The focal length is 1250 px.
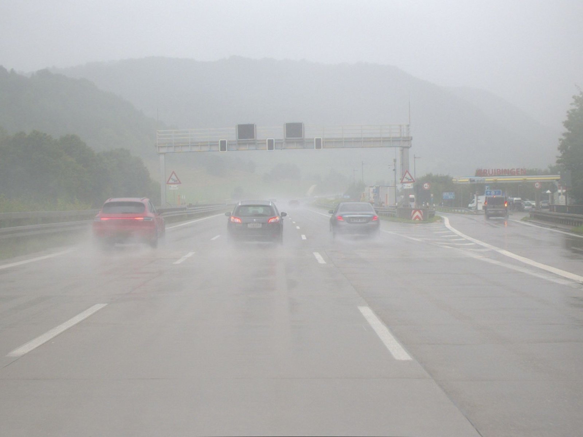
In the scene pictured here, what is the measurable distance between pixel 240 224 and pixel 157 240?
292 centimetres

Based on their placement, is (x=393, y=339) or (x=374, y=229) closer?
(x=393, y=339)

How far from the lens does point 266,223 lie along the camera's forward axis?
38.0m

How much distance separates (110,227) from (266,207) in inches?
199

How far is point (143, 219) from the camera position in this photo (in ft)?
119

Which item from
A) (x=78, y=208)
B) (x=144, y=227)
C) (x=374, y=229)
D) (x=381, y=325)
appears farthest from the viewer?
(x=78, y=208)

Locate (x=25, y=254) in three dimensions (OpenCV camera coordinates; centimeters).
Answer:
(-729, 98, 3427)

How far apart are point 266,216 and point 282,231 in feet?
2.23

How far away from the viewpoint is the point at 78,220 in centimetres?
4730

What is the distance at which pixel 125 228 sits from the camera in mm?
36113

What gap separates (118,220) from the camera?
3610 cm

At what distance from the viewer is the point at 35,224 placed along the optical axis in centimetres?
3899

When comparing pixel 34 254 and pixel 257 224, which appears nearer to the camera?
pixel 34 254

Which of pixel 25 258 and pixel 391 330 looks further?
pixel 25 258

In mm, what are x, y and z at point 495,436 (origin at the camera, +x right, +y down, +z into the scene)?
(1356, 1436, 8295)

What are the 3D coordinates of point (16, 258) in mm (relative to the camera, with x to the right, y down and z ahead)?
(-7238, 1051, 32916)

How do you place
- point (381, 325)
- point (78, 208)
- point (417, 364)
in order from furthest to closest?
point (78, 208) → point (381, 325) → point (417, 364)

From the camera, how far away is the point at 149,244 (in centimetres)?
3633

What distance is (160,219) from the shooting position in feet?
119

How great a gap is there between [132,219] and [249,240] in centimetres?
401

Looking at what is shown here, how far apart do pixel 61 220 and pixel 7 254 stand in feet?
34.6

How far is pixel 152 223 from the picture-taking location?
36.2 metres

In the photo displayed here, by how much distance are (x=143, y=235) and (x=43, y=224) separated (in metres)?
5.44
